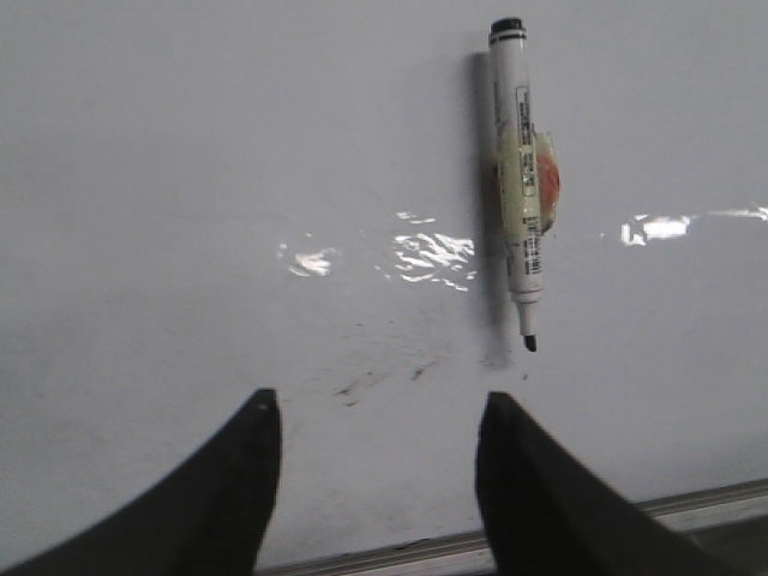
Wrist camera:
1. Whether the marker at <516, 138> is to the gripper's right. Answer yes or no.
yes
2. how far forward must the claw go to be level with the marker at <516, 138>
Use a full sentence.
The axial distance from the jaws to the marker at <516, 138> is 0.145m.
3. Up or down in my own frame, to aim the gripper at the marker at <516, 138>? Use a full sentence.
To aim directly at the marker at <516, 138>, the end effector must shift, in its own frame, up.
